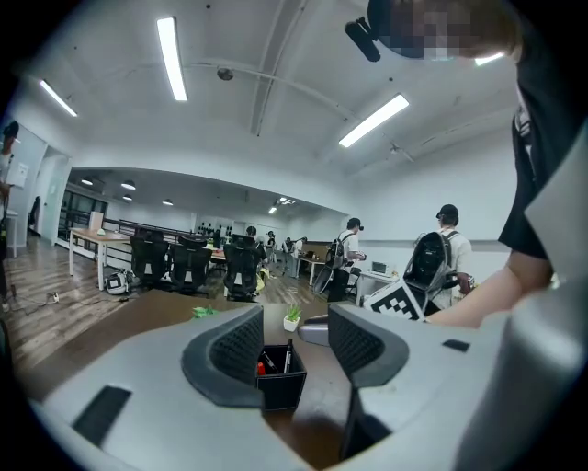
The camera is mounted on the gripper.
If you measured from the camera, would the spot at 227,202 or the spot at 260,112 be closer?
=> The nearer one is the spot at 260,112.
Which is more close to camera, the spot at 284,120 or the spot at 221,207?
=> The spot at 284,120 is nearer the lens.
What's the 3D distance the spot at 330,131 to the spot at 260,112?
=> Straight line: 1.40 m.
